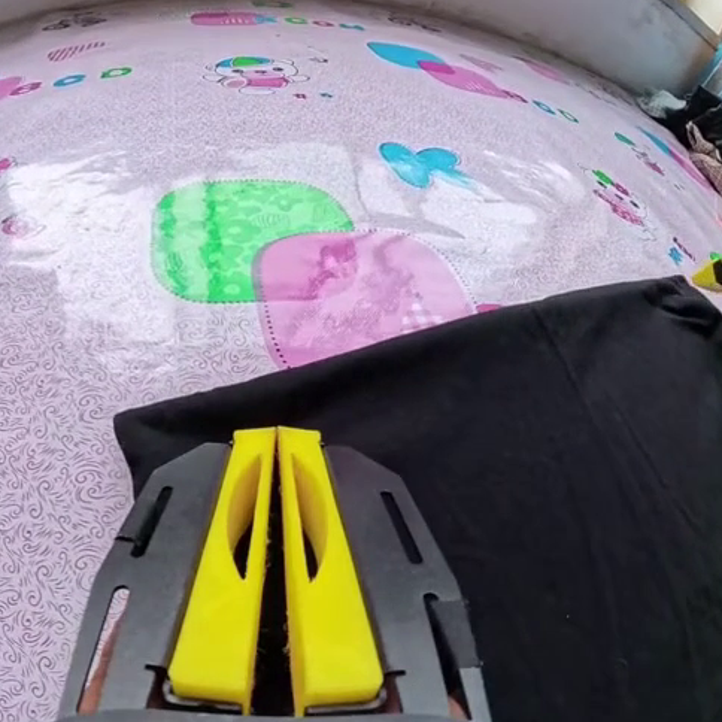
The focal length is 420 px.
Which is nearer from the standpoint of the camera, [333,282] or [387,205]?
[333,282]

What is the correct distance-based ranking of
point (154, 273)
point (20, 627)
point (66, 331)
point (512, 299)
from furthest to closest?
point (512, 299) > point (154, 273) > point (66, 331) > point (20, 627)

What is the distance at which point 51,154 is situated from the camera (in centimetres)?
26.2

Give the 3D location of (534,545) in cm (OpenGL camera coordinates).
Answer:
(8.2, -7.7, -17.1)

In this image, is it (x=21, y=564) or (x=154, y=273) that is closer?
(x=21, y=564)

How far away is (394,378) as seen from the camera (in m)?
0.19

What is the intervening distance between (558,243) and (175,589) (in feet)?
1.19

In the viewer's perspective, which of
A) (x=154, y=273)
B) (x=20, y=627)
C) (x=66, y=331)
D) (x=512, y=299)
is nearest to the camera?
(x=20, y=627)

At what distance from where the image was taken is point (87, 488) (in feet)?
0.45

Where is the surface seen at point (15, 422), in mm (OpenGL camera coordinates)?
(-151, -22, -142)

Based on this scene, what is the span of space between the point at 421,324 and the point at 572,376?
93mm

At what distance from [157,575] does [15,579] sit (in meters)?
0.11

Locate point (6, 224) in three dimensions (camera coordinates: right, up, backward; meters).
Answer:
(-0.227, 0.105, -0.209)

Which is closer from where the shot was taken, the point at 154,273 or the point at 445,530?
the point at 445,530

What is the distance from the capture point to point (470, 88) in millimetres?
529

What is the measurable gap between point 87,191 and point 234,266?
13.4cm

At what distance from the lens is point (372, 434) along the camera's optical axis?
0.580 feet

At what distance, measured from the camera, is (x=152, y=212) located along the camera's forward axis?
0.24 meters

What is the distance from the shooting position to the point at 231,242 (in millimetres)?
235

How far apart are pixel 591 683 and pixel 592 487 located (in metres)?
0.10

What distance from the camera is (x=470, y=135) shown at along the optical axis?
0.42 meters

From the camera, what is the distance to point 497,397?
208 mm

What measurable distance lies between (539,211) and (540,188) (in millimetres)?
50
